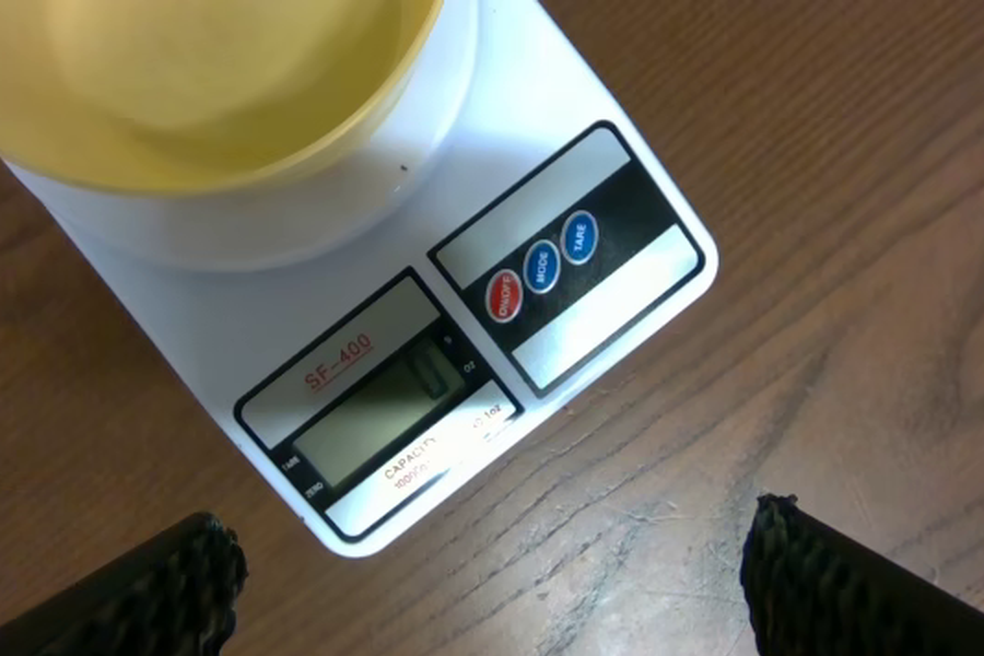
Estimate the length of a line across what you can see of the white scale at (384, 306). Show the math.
Physical size: about 14.9 cm
Edge pixels: (179, 374), (579, 57)
Apparent size = sqrt((579 - 179)^2 + (374 - 57)^2) = 510 px
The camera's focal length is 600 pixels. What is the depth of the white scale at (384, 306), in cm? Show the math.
Distance from the camera = focal length * physical size / apparent size = 600 * 14.9 / 510 = 17.5 cm
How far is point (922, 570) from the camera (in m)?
0.201
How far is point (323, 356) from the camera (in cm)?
17.4
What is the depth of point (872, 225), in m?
0.202
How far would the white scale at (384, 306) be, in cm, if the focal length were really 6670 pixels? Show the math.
Distance from the camera = focal length * physical size / apparent size = 6670 * 14.9 / 510 = 194.9 cm
